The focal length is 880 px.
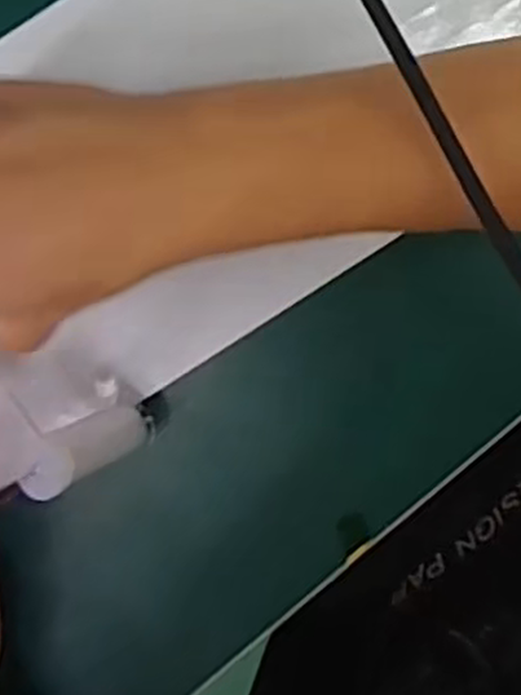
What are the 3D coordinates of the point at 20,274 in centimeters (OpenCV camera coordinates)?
(-7.1, -2.3, 26.9)

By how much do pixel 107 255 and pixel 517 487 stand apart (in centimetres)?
20.5

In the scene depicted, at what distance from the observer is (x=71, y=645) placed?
0.412 m

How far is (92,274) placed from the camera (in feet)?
0.896

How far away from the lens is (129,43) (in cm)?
33.6

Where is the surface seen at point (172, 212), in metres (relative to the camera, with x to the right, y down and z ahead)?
(-0.026, -0.041, 0.261)

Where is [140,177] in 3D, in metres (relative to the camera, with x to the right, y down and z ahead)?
(-0.035, -0.051, 0.259)

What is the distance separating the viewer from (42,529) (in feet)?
1.319

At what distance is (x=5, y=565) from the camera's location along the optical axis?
39.6 centimetres

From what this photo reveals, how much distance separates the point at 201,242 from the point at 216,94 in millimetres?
45

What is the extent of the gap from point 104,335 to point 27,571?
10.8 cm

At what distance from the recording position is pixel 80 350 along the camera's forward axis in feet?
1.203

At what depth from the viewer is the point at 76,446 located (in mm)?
332

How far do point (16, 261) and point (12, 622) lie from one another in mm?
192

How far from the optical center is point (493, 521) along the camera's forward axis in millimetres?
377

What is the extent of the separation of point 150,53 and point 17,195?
107 millimetres

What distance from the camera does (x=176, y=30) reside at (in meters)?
0.333
